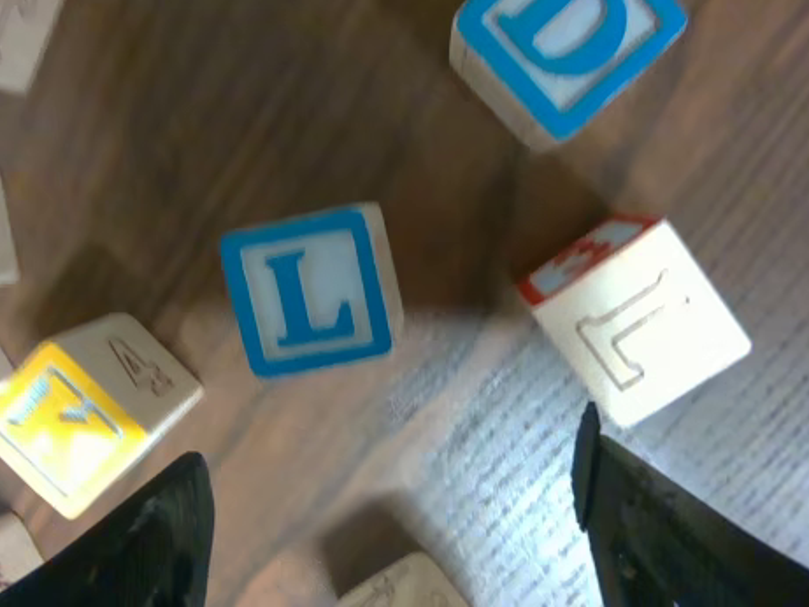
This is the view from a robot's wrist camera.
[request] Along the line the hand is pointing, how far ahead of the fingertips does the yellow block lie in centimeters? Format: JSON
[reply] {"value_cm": 2.6}
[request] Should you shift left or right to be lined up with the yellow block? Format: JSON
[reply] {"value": "left"}
